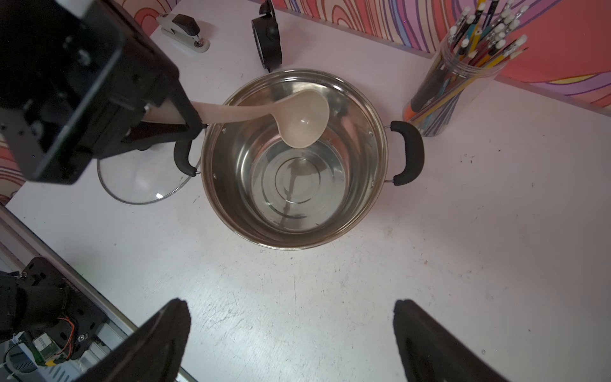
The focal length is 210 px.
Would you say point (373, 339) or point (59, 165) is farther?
point (373, 339)

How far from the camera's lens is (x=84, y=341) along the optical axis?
0.355 m

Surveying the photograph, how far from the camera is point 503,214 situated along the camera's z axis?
1.183 ft

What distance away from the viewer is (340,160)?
0.410 meters

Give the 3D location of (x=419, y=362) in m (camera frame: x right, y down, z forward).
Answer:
(0.049, 0.062, 0.083)

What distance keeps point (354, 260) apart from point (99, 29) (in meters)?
0.373

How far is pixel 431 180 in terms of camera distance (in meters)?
0.389

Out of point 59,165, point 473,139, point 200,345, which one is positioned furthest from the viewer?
point 473,139

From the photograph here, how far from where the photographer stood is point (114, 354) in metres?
0.060

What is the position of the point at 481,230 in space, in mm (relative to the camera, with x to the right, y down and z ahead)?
(313, 62, 357)

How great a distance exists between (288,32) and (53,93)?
567mm

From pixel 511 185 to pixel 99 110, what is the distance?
541 millimetres

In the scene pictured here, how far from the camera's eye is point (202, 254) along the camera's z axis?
39.5 centimetres

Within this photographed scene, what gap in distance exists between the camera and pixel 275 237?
0.316 metres

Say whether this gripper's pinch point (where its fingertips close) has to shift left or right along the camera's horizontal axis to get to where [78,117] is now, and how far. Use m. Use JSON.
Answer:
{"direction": "left", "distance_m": 0.083}

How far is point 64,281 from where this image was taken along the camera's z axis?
1.286 feet

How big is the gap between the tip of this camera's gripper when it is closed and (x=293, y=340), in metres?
0.299

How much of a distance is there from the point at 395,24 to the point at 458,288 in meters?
0.513

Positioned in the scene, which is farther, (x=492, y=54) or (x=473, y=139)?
(x=473, y=139)

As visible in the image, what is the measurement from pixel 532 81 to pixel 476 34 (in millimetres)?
330

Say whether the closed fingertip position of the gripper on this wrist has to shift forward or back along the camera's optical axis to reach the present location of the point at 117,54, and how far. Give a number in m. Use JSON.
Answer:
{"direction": "back", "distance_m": 0.018}

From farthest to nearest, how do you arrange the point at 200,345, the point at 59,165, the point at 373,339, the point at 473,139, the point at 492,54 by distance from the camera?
the point at 473,139 → the point at 200,345 → the point at 373,339 → the point at 492,54 → the point at 59,165

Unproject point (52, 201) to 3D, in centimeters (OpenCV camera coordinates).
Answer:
(-51.9, 2.1, 45.7)

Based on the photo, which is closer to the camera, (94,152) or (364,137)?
(94,152)

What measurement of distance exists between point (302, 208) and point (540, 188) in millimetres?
412

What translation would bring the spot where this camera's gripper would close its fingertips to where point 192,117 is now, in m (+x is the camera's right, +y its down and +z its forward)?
(-0.081, -0.104, 0.072)

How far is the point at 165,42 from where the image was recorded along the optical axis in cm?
56.5
